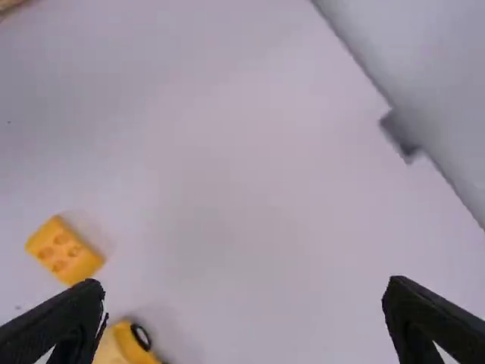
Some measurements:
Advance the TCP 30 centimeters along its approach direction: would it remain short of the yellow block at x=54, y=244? Nope
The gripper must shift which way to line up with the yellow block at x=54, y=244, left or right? Left, as far as I can tell.
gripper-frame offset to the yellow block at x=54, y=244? Move 16.1 centimeters left, 8.1 centimeters down and 13.2 centimeters forward.
